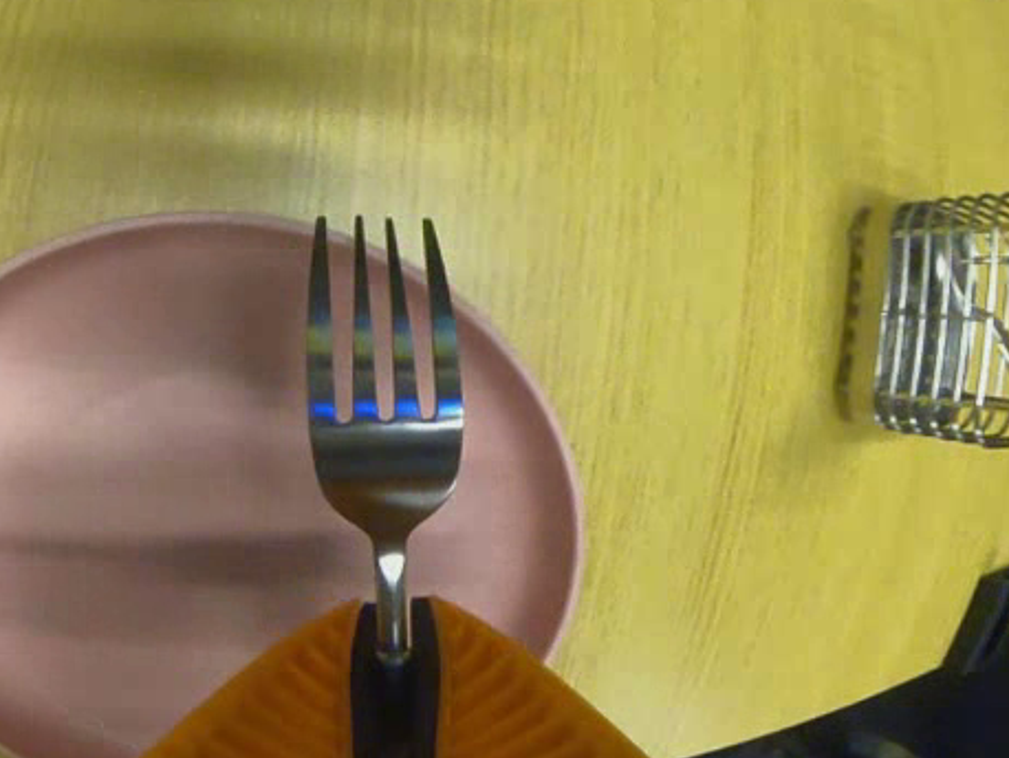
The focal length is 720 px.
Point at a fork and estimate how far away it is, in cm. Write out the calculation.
Position in the image: (380, 441)
Edges: (311, 442), (461, 442)
Apparent size = 461 − 311 = 150 px
Physical size ≈ 2.7 cm
Depth = focal length × physical size / apparent size = 720 × 2.7 / 150 = 13.0 cm
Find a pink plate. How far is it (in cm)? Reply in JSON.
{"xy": [106, 540], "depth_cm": 19.0}
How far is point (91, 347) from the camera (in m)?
0.183
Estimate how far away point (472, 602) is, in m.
0.208
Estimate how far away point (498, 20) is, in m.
0.218
